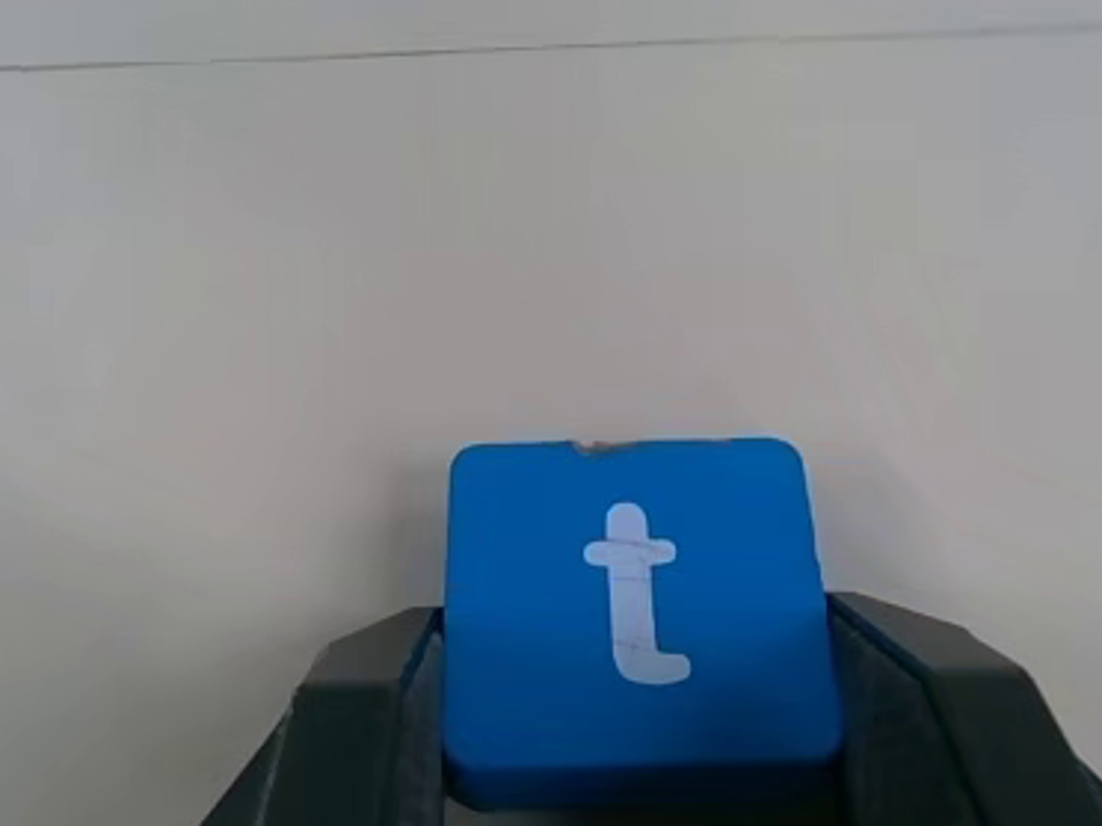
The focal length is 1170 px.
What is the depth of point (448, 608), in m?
0.096
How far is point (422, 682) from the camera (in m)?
0.083
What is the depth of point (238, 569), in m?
0.112
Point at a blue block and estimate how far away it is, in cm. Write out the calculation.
Pixel: (638, 649)
Opposite edges: (445, 626), (825, 618)
Size in pixels = √((825 − 445)² + (626 − 618)²) = 380 px
Real size ≈ 3.1 cm
Depth = focal length × real size ÷ size in pixels = 1170 × 3.1 ÷ 380 = 9.5 cm
